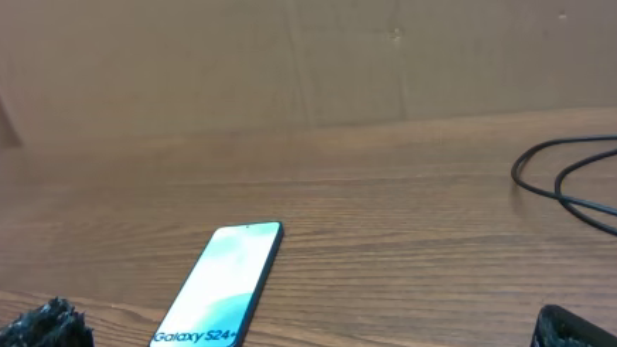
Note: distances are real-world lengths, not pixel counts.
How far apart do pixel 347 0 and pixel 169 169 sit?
0.347m

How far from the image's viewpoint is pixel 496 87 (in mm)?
564

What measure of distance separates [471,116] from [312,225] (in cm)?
27.5

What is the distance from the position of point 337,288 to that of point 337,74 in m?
0.355

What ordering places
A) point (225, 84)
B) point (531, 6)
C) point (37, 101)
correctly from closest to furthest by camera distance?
point (531, 6) → point (225, 84) → point (37, 101)

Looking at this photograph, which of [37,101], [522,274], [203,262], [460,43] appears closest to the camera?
[522,274]

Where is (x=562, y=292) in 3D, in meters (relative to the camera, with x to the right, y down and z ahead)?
(0.173, 0.081, 0.313)

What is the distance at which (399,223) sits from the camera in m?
0.426

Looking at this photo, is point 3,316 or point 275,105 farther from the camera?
point 275,105

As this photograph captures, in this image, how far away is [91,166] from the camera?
0.766 m

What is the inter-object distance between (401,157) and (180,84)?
1.343 feet

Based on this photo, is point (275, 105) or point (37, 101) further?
point (37, 101)

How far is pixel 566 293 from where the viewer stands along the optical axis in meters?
0.311

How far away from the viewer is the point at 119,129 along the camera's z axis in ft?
2.818

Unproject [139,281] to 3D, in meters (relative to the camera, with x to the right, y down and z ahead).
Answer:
(-0.162, 0.103, 0.444)

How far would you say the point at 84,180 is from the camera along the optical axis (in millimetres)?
721

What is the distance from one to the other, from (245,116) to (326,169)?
0.233m

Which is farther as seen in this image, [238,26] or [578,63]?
[238,26]

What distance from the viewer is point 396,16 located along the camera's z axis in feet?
1.874

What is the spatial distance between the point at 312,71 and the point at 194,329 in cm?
40.7

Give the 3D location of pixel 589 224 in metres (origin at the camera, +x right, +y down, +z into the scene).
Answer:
(0.224, 0.041, 0.364)

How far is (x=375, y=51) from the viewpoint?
0.603 meters

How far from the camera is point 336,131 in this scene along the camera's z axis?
0.652m
